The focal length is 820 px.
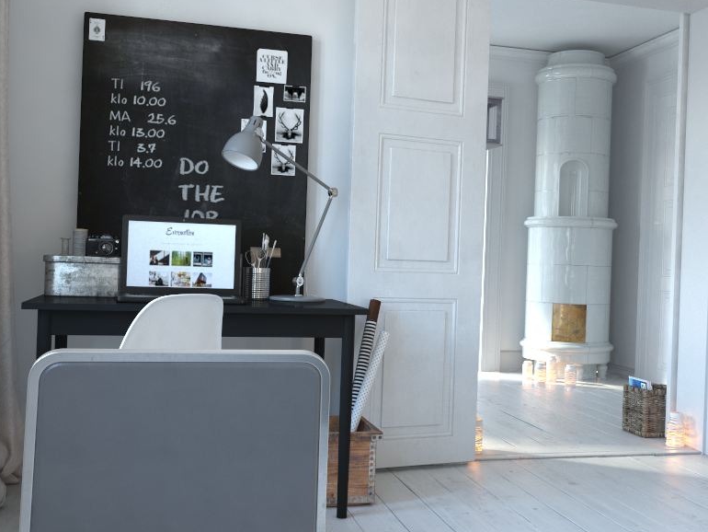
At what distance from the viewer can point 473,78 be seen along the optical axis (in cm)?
372

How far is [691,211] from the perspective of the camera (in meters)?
4.29

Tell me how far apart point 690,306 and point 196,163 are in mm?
2659

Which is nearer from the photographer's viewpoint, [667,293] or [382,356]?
[382,356]

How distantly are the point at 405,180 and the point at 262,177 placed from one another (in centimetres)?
63

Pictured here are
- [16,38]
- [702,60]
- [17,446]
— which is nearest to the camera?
[17,446]

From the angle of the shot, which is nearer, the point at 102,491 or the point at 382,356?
the point at 102,491

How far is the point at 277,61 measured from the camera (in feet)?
11.6

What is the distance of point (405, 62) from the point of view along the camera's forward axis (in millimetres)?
3593

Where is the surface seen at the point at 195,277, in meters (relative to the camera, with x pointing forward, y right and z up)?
(3.15, -0.61, -0.04)

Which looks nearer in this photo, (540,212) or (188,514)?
(188,514)

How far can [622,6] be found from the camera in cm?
581

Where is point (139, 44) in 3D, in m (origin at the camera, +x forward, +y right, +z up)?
(3.41, -0.89, 0.92)

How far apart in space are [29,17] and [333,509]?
2.32 meters

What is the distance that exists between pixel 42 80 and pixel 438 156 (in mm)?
1706

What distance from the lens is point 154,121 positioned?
343 centimetres

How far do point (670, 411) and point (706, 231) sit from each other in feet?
3.17

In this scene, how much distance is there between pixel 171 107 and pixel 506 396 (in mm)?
3370

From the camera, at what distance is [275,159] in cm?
355

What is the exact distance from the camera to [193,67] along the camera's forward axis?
3459 millimetres

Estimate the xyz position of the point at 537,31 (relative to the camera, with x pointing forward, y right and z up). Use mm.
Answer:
(6520, 1477, 1884)

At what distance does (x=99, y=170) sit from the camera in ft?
11.1

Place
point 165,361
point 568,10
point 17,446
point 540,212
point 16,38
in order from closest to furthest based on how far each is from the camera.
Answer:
point 165,361, point 17,446, point 16,38, point 568,10, point 540,212
